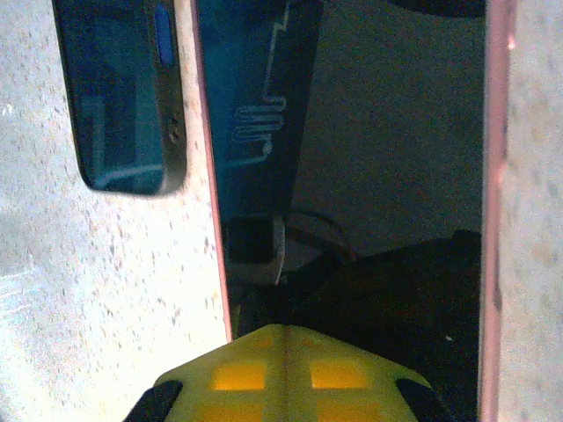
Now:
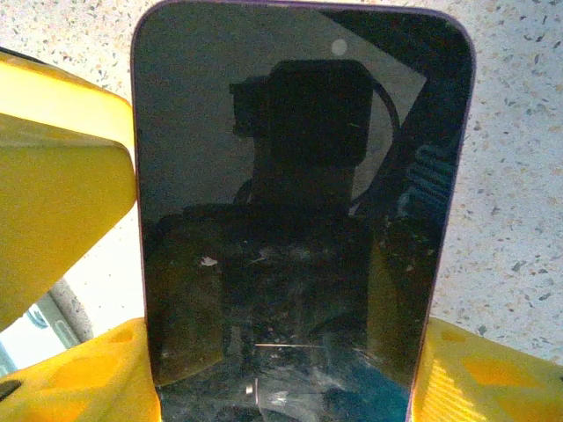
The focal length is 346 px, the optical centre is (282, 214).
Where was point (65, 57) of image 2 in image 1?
[108, 310]
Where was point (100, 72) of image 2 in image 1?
[134, 333]
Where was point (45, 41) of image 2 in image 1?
[93, 293]
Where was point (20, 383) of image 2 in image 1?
on the gripper
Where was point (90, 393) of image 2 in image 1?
on the gripper
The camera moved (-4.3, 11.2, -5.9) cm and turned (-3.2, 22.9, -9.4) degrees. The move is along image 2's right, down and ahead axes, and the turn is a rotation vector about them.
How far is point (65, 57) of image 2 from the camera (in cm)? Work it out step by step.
Match in image 1: (108, 310)
Lens distortion: small
Corrected for the turn = (108, 310) rotated by (3.2, -22.9, 9.4) degrees = (-139, 267)
Disparity in y = 267 - 57 = 210 px
Pixels from centre = 267 - 214 = 53 px
Depth = (focal length * move down - pixels from centre * move ahead) / disparity = (346 * 11.2 - 53 * (-5.9)) / 210 = (3875.2 - (-312.7)) / 210 = 4187.9 / 210 = 19.9 cm
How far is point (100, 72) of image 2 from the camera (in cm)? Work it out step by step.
Match in image 1: (134, 333)
Lens distortion: small
Corrected for the turn = (134, 333) rotated by (3.2, -22.9, 9.4) degrees = (-96, 300)
Disparity in y = 300 - 72 = 228 px
Pixels from centre = 300 - 214 = 86 px
Depth = (focal length * move down - pixels from centre * move ahead) / disparity = (346 * 11.2 - 86 * (-5.9)) / 228 = (3875.2 - (-507.4)) / 228 = 4382.6 / 228 = 19.2 cm
